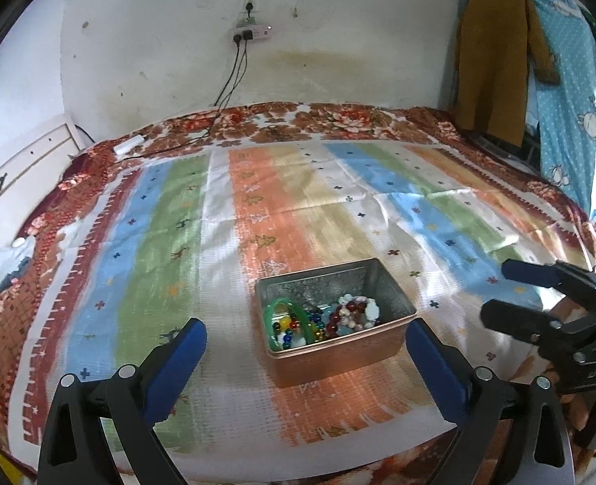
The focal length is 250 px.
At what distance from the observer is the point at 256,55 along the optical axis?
858 millimetres

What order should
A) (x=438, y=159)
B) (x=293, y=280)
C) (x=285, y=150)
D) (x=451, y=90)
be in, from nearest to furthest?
1. (x=293, y=280)
2. (x=285, y=150)
3. (x=438, y=159)
4. (x=451, y=90)

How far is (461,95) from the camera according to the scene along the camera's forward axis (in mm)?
887

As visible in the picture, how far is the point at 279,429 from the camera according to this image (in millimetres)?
172

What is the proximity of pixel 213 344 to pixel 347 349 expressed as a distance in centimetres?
14.6

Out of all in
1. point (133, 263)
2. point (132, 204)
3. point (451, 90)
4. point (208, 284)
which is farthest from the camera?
point (451, 90)

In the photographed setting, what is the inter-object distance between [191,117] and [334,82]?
68.8 centimetres

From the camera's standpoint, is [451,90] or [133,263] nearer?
[133,263]

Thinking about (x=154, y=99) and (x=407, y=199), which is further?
(x=154, y=99)

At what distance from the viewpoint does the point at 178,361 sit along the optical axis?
0.262 feet

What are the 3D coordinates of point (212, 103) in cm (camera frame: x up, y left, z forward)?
(63.4, 38.9, 95.2)

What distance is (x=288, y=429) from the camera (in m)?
0.171

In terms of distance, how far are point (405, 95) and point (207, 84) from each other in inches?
40.24

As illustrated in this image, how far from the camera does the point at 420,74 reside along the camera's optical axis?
1.026m

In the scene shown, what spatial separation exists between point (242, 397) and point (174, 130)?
106.2 centimetres

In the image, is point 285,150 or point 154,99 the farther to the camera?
point 154,99

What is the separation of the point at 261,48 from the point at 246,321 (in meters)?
1.109

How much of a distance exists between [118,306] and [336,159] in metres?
0.635

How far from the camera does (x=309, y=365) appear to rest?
0.194 metres

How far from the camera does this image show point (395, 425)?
15.7 centimetres

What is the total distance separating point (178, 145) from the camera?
808 mm

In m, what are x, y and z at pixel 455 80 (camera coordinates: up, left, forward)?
(1.005, -0.942, 1.037)

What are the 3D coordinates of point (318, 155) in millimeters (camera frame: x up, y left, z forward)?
(257, -61, 704)
